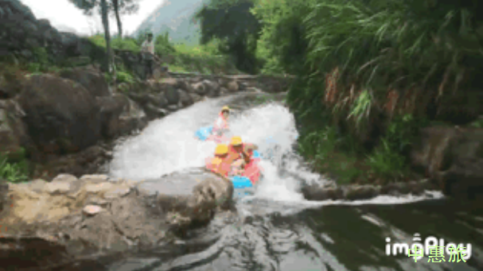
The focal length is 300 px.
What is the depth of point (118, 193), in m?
3.211
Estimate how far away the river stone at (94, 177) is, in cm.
349.8
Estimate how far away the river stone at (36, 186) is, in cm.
324.4
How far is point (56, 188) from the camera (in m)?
3.203
